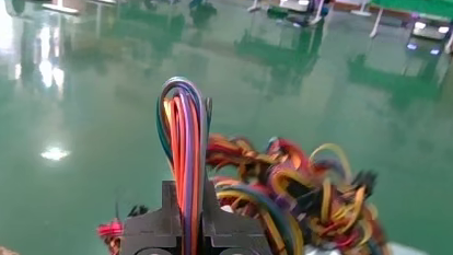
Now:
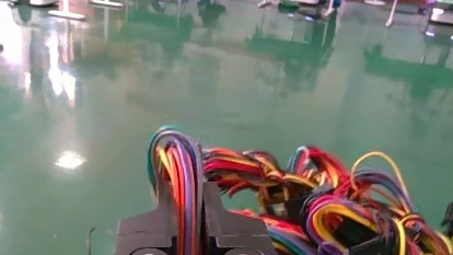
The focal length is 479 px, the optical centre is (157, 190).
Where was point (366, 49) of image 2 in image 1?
[350, 58]
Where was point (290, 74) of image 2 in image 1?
[276, 79]
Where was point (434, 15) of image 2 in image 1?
[416, 29]
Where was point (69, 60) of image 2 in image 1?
[60, 54]
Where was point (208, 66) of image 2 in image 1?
[196, 66]
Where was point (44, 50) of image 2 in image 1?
[36, 42]
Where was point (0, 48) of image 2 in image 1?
out of view
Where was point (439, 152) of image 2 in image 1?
[412, 159]
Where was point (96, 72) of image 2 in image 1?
[87, 67]
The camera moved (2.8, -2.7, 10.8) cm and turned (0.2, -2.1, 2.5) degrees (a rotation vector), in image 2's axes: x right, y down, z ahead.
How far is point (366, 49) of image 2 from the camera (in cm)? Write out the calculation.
Same point in image 1: (350, 58)
Lens distortion: small
Corrected for the turn = (350, 58) rotated by (-0.2, 2.1, -2.5) degrees = (364, 49)
Parallax in x = 364 - 366 = -2 px, too small to triangulate
Depth: about 436.4 cm
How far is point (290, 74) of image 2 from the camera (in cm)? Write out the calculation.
Same point in image 1: (276, 79)
Lens distortion: small
Corrected for the turn = (276, 79) rotated by (-0.2, 2.1, -2.5) degrees = (290, 74)
Parallax in x = 290 - 290 = 0 px, too small to triangulate
Depth: about 381.2 cm
